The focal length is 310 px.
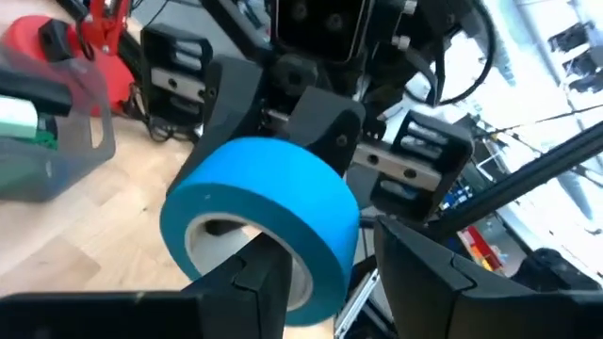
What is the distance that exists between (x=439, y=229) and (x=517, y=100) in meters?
3.93

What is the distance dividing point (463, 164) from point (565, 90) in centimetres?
424.7

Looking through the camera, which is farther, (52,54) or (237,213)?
(52,54)

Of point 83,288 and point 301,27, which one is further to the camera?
point 83,288

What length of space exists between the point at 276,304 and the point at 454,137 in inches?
4.38

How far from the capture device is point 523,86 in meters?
3.54

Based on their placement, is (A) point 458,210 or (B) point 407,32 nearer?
(B) point 407,32

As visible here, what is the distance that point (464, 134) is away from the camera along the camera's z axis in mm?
139

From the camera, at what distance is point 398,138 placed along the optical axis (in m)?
0.16

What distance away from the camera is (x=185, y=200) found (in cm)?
8.4

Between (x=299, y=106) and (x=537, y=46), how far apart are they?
170.82 inches

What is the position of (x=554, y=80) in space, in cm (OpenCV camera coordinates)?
(277.5, -102.2, 334.2)

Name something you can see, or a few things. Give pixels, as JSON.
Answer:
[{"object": "band", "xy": [311, 217]}]

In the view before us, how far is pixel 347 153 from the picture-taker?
0.14 meters

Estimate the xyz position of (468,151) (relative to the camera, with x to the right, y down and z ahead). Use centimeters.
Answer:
(7.5, -1.0, 13.8)

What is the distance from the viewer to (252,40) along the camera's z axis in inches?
31.73

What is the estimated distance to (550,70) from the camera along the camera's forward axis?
3332 millimetres

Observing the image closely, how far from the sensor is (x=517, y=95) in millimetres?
3588
